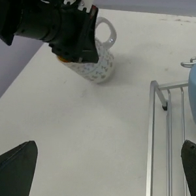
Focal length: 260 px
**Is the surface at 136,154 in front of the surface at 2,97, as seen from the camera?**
Yes

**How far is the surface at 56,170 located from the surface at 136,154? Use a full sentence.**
The estimated distance from the surface at 136,154 to the surface at 56,170 is 0.183 m.

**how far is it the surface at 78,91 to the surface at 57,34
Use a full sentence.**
The distance of the surface at 78,91 from the surface at 57,34 is about 0.257 m.

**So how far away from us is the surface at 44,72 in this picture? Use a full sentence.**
The z-distance from the camera to the surface at 44,72 is 0.771 m.

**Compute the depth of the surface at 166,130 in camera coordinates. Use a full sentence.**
The z-distance from the camera to the surface at 166,130 is 0.474 m.

